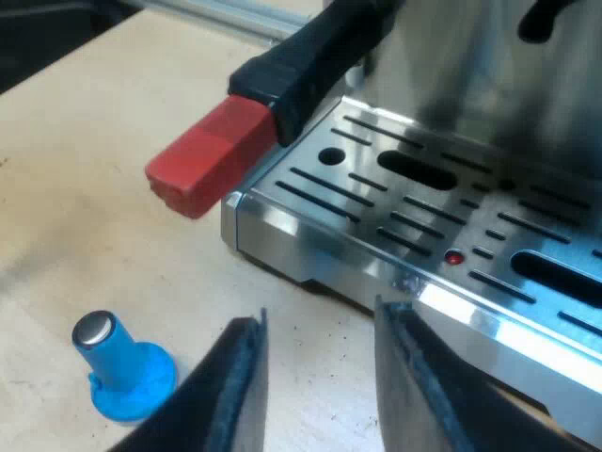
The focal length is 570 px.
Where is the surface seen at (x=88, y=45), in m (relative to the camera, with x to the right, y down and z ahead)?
(-0.247, -0.214, 0.650)

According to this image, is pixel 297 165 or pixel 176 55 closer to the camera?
pixel 297 165

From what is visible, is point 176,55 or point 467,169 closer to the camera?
point 467,169

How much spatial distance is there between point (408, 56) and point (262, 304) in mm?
189

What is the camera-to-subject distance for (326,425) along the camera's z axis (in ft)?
1.079

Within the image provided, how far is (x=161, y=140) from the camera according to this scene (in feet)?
1.709

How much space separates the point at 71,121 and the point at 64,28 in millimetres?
359

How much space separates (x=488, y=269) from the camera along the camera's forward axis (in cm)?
31.7

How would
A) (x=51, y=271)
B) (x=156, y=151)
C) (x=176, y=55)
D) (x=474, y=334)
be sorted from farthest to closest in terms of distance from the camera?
(x=176, y=55) > (x=156, y=151) > (x=51, y=271) > (x=474, y=334)

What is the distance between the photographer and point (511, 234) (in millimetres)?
332

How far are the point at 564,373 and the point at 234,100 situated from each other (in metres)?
0.202

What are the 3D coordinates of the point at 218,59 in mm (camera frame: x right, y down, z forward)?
(-94, -183, 600)

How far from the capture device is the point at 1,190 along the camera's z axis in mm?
500

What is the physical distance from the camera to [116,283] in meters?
0.415

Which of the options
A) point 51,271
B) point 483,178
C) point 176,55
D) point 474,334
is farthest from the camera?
point 176,55

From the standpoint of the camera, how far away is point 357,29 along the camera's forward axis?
0.237 m

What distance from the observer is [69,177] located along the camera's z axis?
0.501 m

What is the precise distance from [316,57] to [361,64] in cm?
18.8

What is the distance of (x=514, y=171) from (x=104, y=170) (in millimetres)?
337

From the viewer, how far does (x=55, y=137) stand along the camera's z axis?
1.778 ft

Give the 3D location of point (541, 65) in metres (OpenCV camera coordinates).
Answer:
(0.132, -0.097, 0.329)
